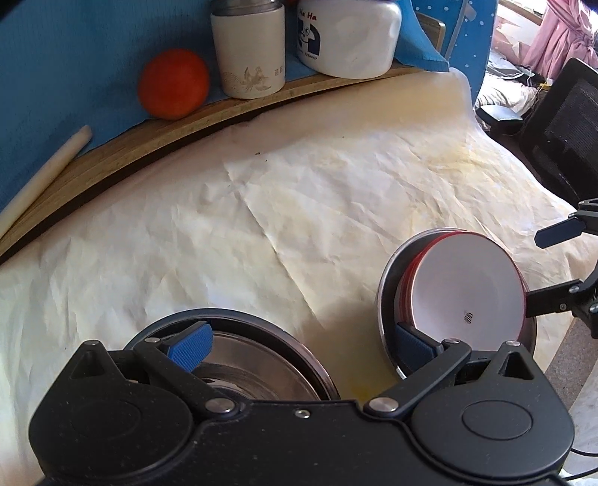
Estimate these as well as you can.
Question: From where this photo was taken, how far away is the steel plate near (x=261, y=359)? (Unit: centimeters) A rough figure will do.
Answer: 17

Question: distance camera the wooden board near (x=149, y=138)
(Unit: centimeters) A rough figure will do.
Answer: 21

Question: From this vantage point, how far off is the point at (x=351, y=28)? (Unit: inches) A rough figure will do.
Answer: 8

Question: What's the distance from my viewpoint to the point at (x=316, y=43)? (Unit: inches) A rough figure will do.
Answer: 9

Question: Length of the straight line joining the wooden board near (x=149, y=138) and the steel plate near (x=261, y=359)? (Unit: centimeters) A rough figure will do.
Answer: 21

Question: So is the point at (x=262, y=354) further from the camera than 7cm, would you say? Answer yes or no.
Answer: Yes.

